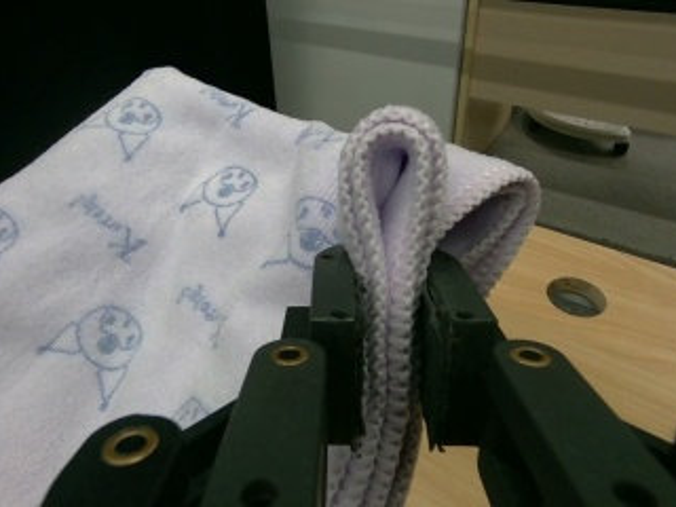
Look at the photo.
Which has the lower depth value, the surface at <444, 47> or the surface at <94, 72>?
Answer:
It's the surface at <94, 72>.
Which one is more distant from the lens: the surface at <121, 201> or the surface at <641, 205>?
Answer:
The surface at <641, 205> lies farther out.
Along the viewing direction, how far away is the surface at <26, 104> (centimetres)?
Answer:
It's roughly 93.4 cm from the lens.
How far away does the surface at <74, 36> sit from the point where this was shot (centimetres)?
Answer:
96.2 cm.
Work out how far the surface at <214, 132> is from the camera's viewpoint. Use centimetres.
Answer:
Its depth is about 16.4 cm.
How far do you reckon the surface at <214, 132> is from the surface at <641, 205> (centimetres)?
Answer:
Somewhere around 163.2 cm.
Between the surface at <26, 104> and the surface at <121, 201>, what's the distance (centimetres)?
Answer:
Straight line: 101.1 cm.
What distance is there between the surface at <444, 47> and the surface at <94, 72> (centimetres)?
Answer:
Close to 93.5 cm.
